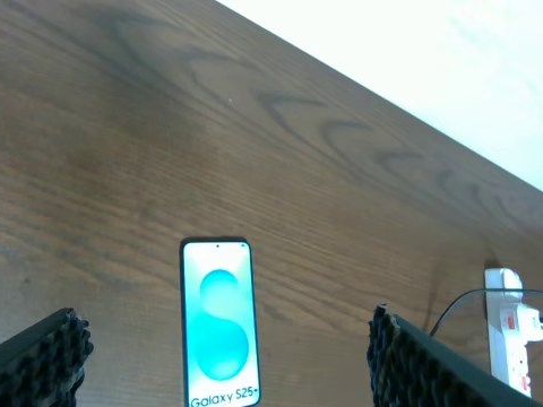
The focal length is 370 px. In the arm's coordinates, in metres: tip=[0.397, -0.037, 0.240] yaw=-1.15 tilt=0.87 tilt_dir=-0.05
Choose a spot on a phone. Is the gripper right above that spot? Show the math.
Phone: at (217, 271)
Spot straight below the gripper: (86, 318)
Error right in the picture: about 0.114 m
Error up in the picture: about 0.044 m
Picture right, in the arm's axes = (cos(yaw), sin(yaw)) = (cos(-1.15), sin(-1.15)) = (0.408, -0.913)
Picture up, in the arm's axes = (-sin(yaw), cos(yaw)) = (0.913, 0.408)
Move = error right * picture right + error up * picture up = 0.114 * (0.408, -0.913) + 0.044 * (0.913, 0.408) = (0.087, -0.086) m
Goal = tip + move = (0.397, -0.037) + (0.087, -0.086) = (0.484, -0.123) m
Length of the move = sqrt(0.087^2 + (-0.086)^2) = 0.122 m
Lined up (within 0.02 m)? 0.122 >= 0.02, so no
